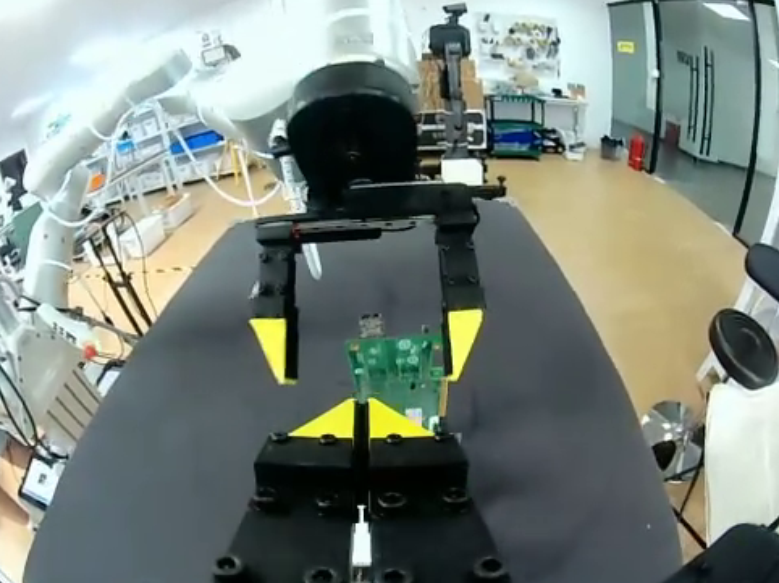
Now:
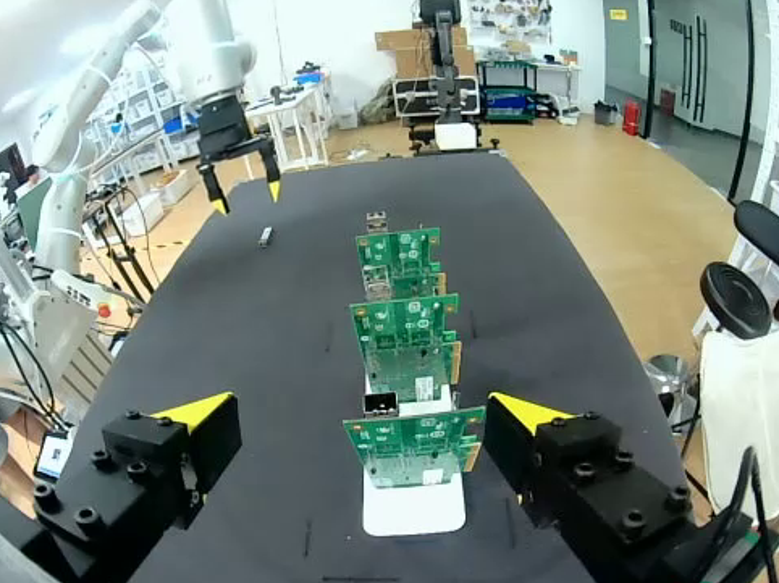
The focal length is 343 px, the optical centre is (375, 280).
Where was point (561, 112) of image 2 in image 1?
[567, 147]
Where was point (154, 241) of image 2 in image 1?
[153, 265]
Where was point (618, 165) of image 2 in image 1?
[623, 202]
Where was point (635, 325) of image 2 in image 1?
[639, 370]
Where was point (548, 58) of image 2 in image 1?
[556, 92]
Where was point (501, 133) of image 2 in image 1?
[507, 169]
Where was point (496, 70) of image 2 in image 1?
[504, 104]
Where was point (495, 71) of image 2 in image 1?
[503, 105]
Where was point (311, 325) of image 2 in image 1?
[299, 400]
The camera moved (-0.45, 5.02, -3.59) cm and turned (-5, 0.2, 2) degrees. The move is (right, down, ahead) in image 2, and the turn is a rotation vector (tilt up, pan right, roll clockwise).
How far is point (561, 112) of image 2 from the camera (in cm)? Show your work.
Match in image 1: (567, 147)
Lens distortion: too large to triangulate
Depth ~ 326.0 cm
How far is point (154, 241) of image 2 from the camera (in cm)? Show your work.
Match in image 1: (153, 265)
Lens distortion: too large to triangulate
Depth ~ 244.0 cm
